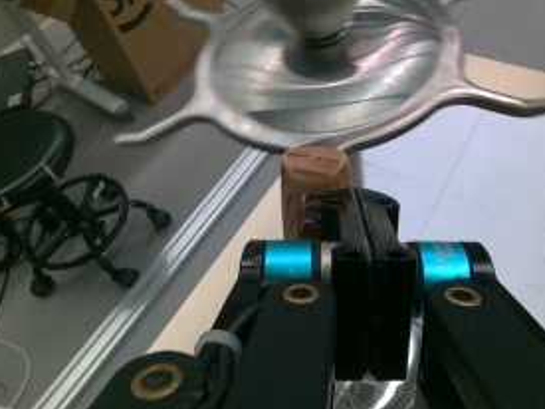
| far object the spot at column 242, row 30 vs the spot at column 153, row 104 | The spot at column 153, row 104 |
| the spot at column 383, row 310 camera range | 8 cm |
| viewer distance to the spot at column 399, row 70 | 12 cm |
